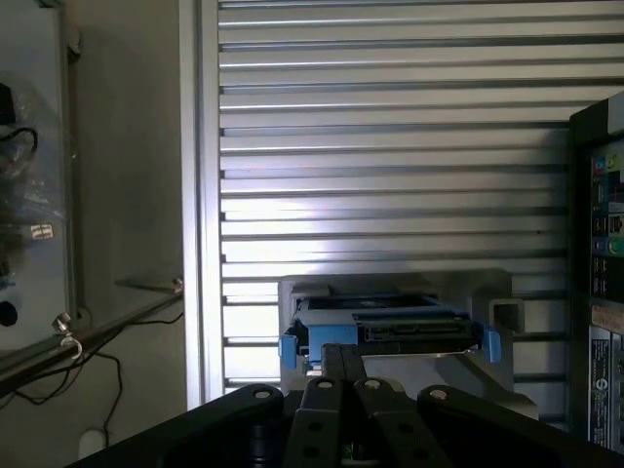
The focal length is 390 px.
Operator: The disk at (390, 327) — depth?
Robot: Approx. 8.2 inches.
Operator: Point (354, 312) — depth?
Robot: Approx. 9.3 inches.
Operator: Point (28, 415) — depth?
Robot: Approx. 48.8 inches.
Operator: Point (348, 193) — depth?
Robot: Approx. 14.2 inches.
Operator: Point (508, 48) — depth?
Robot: Approx. 13.9 inches.
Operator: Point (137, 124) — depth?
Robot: Approx. 47.3 inches.
